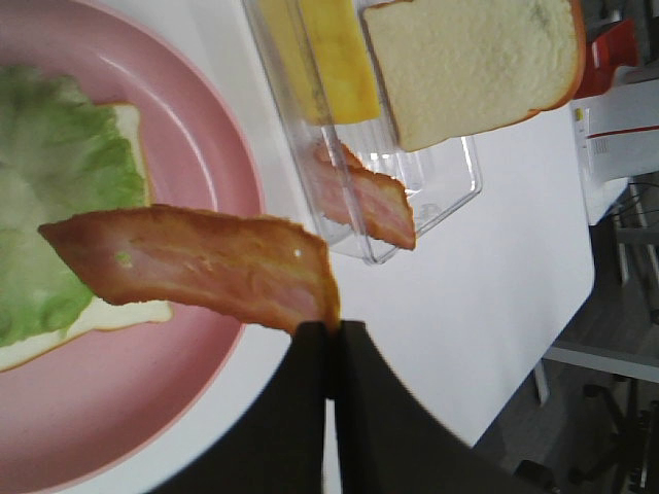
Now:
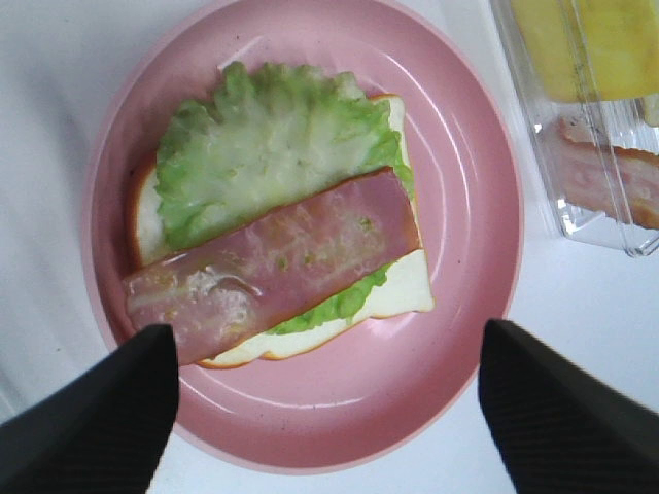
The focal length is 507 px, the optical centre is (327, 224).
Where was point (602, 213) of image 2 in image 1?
[348, 226]
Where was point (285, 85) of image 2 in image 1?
out of view
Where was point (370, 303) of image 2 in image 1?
[88, 314]
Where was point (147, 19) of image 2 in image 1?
out of view
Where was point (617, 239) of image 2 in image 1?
[359, 249]
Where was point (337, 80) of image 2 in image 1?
[55, 83]
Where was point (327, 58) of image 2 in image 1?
[51, 59]
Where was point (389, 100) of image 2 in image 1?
[116, 107]
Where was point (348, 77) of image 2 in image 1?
[69, 81]
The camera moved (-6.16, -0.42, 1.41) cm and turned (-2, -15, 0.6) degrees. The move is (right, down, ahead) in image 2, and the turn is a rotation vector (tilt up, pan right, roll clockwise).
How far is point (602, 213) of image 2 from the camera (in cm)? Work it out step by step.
Match in image 1: (348, 226)
Lens distortion: small
Without the rotation = (348, 226) rotated by (2, 15, -0.6) degrees = (486, 207)
Parallax in x = 486 − 602 = -116 px
Pixels from centre = 486 − 327 = 159 px
Depth = (focal length × move right − pixels from centre × move ahead) ÷ parallax = (507 × (-6.16) − 159 × 1.41) ÷ (-116) = (-3123.12 − 224.19) ÷ (-116) = -3347.31 ÷ (-116) = 28.9 cm
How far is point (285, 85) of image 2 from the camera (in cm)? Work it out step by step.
Match in image 1: out of view, so can't triangulate
Depth by eye ≈ 21.4 cm
